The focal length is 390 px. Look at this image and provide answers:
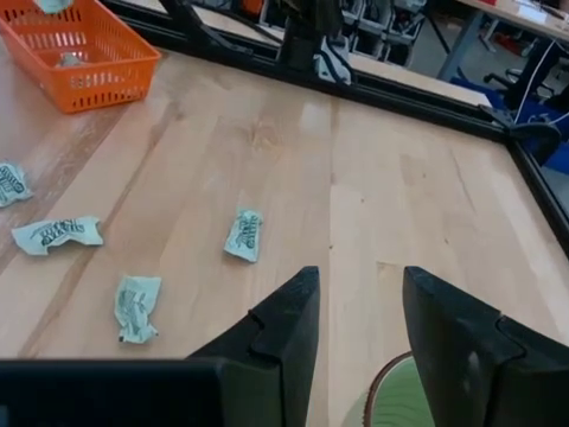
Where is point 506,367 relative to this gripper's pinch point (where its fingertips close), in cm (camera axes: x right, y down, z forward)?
(1.1, 0.3, -5.4)

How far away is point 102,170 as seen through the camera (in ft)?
1.21

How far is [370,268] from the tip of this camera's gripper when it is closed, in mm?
256

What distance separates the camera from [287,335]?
66 millimetres

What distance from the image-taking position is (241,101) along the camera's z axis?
0.51 m

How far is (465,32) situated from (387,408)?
2476 millimetres

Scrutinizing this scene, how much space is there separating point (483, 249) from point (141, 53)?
0.44 meters

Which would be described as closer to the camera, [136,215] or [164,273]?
[164,273]

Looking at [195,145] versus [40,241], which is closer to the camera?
[40,241]

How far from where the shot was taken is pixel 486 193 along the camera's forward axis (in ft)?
1.59

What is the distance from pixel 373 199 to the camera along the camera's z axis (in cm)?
42.5

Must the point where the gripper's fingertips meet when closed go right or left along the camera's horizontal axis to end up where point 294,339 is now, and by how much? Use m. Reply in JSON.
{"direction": "left", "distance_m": 0.020}

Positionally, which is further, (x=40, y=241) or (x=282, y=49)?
(x=282, y=49)

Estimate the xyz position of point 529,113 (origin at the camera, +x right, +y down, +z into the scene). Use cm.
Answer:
(173.5, -71.2, 253.9)

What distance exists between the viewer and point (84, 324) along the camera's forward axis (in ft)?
0.88

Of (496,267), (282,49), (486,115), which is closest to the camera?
(496,267)

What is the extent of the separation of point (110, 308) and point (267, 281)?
11.5cm

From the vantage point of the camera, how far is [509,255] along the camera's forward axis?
0.41m

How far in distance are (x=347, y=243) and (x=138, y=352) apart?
202 mm

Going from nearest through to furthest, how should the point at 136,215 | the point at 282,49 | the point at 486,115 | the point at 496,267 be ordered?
the point at 136,215
the point at 496,267
the point at 282,49
the point at 486,115

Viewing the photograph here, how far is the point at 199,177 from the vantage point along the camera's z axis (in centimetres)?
39.0

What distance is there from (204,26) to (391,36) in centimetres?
173.9

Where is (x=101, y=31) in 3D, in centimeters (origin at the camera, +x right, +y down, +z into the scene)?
(-22.1, -22.2, 49.0)

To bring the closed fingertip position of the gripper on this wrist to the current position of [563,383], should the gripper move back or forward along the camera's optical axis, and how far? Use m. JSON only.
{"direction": "back", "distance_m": 0.065}

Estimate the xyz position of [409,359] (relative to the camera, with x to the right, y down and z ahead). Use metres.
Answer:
(0.061, 0.071, 0.180)

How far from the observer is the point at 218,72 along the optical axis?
1.788ft

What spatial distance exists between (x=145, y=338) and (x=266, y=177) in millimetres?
207
